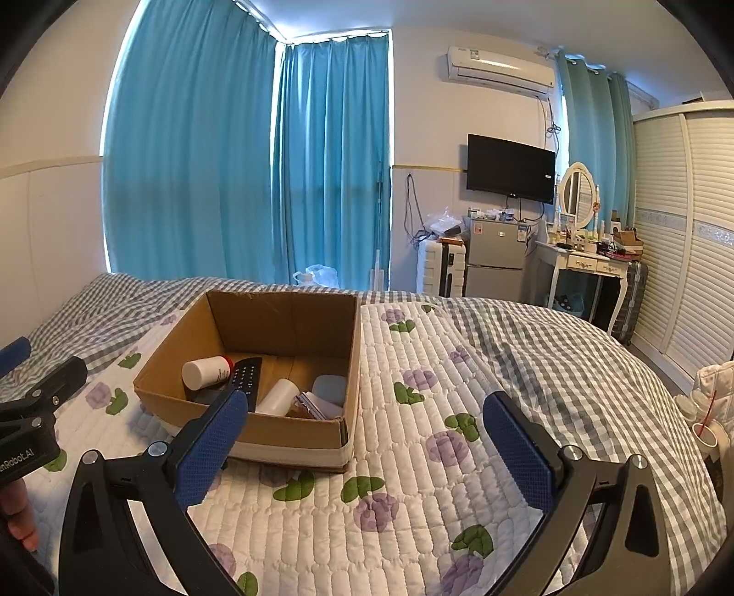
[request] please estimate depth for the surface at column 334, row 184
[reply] Approx. 208.3 cm.
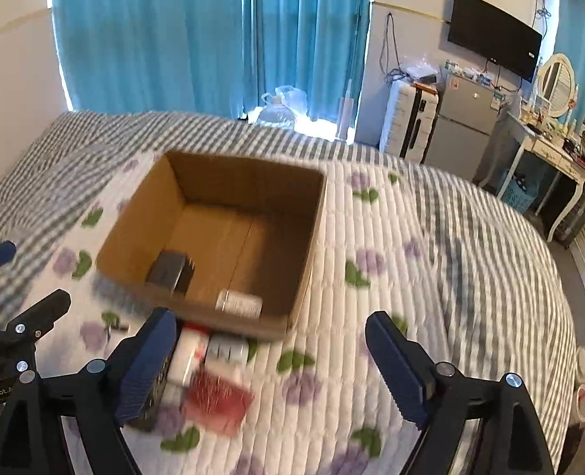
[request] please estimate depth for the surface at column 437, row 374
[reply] Approx. 6.9 cm.
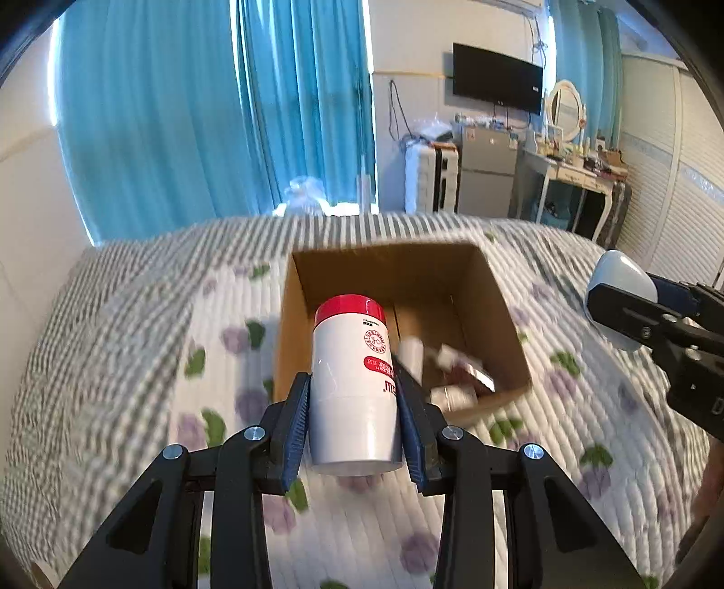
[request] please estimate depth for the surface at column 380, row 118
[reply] Approx. 164.1 cm.
